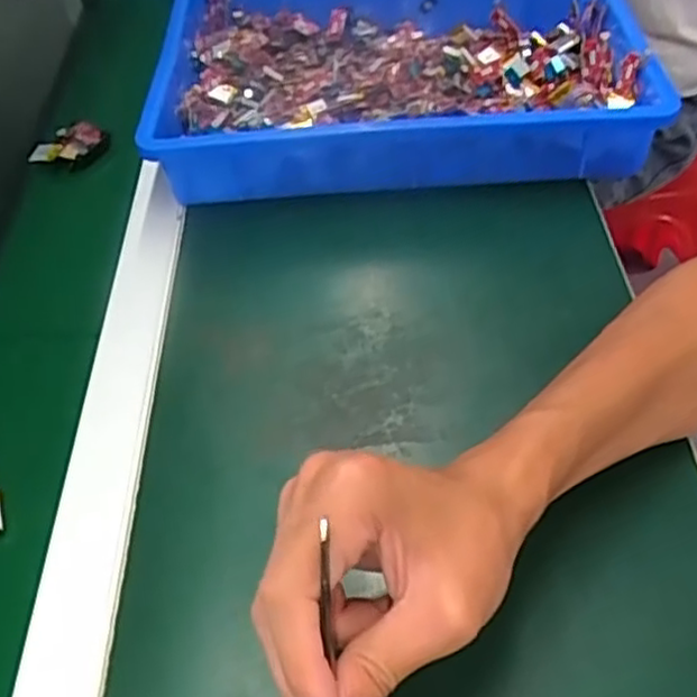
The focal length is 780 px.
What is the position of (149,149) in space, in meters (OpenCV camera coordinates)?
(-0.135, -0.135, 0.530)

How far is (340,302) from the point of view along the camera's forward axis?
20.19 inches

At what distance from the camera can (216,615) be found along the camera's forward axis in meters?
0.38

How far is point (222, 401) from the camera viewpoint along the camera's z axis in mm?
453

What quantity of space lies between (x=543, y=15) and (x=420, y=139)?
9.55 inches

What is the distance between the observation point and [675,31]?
0.84 m

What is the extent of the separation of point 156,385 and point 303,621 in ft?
0.76

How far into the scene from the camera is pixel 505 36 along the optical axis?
25.59 inches

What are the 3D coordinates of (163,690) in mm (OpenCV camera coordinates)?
(-83, 154, 357)

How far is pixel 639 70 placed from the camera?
55.4 centimetres

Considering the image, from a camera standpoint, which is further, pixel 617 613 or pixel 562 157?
pixel 562 157

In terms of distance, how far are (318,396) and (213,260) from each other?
0.461 feet

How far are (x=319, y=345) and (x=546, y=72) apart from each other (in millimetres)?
319

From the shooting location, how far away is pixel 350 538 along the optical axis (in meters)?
0.27

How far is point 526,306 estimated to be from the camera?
0.49 meters

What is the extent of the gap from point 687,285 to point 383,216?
22.6 cm

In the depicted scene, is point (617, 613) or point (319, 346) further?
point (319, 346)

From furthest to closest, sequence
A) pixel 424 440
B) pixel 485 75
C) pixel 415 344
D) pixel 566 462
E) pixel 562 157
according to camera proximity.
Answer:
pixel 485 75 > pixel 562 157 > pixel 415 344 > pixel 424 440 > pixel 566 462

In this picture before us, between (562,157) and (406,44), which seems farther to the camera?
(406,44)

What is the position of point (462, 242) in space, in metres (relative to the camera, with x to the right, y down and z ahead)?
(0.081, -0.074, 0.547)

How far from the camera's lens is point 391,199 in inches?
22.37

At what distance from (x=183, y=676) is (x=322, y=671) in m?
0.13

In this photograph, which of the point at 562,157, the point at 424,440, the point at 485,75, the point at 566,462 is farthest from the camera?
the point at 485,75
